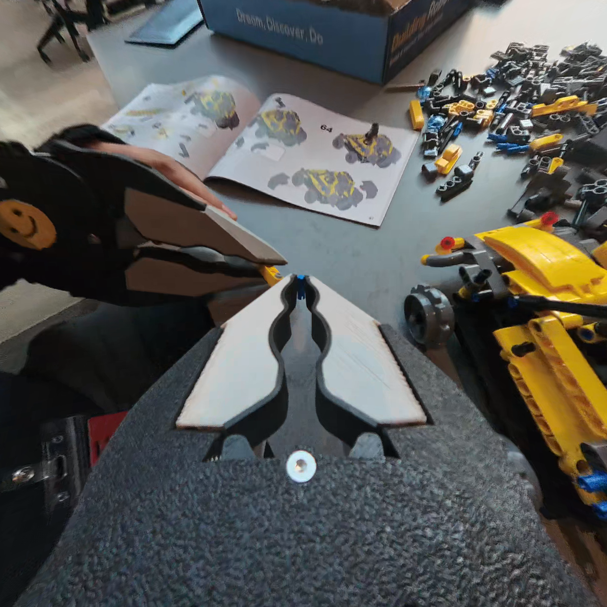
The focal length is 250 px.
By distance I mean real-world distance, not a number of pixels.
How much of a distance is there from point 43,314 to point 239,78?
137.9 cm

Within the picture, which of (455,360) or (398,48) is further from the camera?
(398,48)

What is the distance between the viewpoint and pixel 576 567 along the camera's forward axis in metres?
0.12

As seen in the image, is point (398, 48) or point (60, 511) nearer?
point (60, 511)

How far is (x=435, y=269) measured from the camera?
7.48 inches

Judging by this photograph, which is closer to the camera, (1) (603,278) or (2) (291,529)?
(2) (291,529)

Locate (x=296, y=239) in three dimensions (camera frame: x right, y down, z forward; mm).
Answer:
(-6, -55, 217)

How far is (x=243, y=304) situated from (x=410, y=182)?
0.18 meters

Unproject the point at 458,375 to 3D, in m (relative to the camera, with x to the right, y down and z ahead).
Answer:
(0.096, 0.045, 0.158)

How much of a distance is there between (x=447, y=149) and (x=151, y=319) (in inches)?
14.32

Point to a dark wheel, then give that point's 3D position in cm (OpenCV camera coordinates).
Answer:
(427, 317), at (6.8, 0.8, 14.0)

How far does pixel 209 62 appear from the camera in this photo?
0.37 meters

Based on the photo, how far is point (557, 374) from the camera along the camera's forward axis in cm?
10.7

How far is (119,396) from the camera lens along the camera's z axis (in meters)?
0.27

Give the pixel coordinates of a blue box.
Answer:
[302, 36]

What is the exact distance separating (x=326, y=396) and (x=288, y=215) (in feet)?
0.63

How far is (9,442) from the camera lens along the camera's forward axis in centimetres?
18.3

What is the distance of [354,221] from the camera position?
21.8cm

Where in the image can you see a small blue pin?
[301,289]

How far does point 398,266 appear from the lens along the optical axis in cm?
19.4

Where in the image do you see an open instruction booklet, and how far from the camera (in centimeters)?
(312, 157), 25.0 centimeters

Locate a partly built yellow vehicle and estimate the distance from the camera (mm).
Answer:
(538, 312), 119 mm
